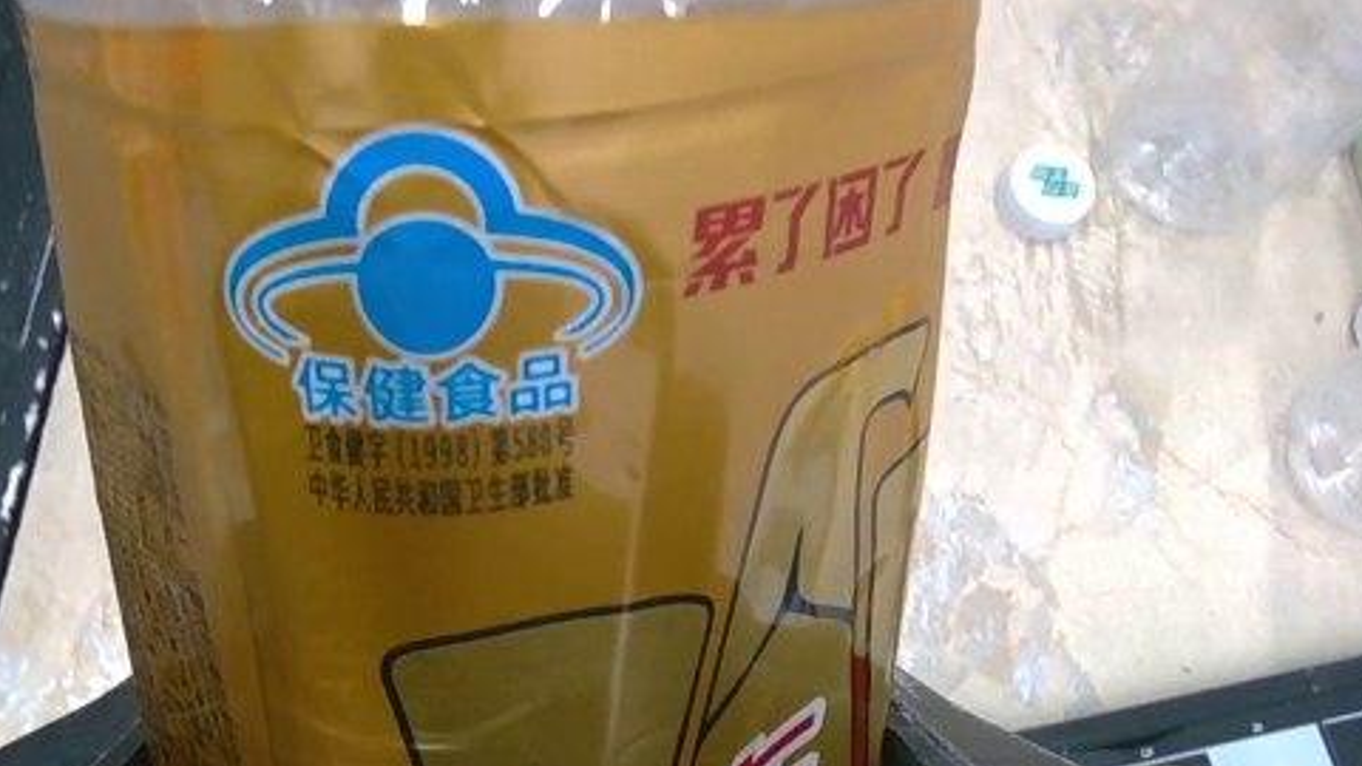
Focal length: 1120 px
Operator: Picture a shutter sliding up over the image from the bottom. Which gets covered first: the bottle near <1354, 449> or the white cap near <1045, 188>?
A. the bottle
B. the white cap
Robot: A
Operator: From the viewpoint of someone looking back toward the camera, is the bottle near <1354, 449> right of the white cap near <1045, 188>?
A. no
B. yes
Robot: A
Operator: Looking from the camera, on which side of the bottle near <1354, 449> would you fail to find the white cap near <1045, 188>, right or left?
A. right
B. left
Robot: A
